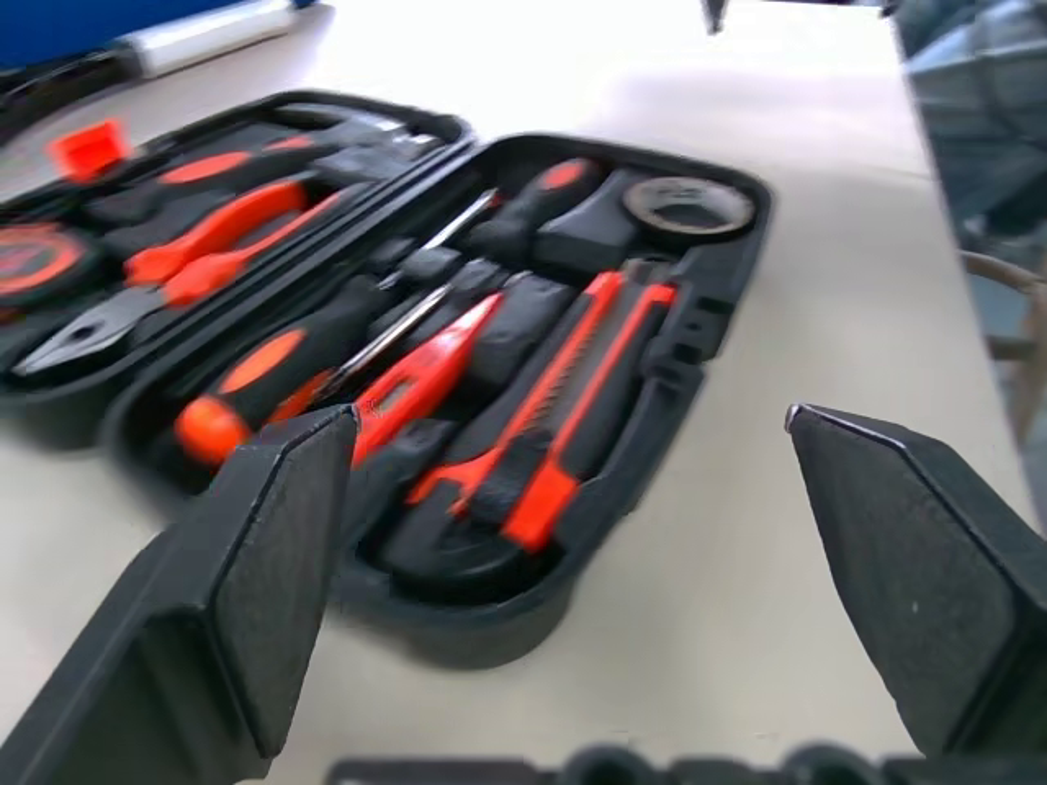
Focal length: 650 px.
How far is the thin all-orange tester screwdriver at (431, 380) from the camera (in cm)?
20.2
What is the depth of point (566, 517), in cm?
15.2
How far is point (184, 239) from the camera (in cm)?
23.9
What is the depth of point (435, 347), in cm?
20.1
